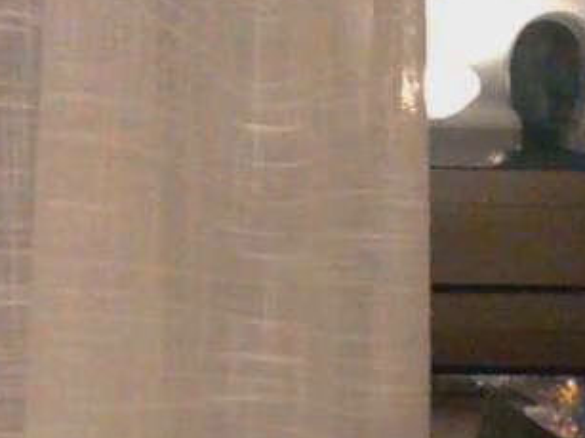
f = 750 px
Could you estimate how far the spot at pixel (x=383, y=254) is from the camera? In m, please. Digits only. 0.319
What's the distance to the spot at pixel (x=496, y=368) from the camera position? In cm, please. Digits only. 47.4
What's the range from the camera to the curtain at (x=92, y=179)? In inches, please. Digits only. 11.7
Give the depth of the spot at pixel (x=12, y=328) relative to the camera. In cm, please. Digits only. 34.2
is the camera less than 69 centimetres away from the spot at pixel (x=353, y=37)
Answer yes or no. Yes.
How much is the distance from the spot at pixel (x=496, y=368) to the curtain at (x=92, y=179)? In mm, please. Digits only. 294
